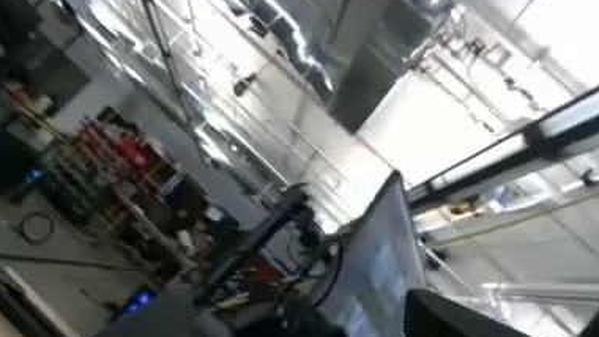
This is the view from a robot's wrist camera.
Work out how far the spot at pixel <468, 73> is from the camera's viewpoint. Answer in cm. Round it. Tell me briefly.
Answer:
The spot at pixel <468, 73> sits 353 centimetres from the camera.
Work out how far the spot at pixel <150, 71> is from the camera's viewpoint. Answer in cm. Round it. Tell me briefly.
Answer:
The spot at pixel <150, 71> sits 518 centimetres from the camera.
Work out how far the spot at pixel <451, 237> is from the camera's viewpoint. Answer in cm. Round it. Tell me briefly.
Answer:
The spot at pixel <451, 237> sits 517 centimetres from the camera.
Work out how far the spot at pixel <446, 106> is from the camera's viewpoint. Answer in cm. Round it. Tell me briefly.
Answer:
The spot at pixel <446, 106> sits 400 centimetres from the camera.
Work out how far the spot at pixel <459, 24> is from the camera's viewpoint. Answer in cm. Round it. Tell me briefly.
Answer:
The spot at pixel <459, 24> sits 330 centimetres from the camera.
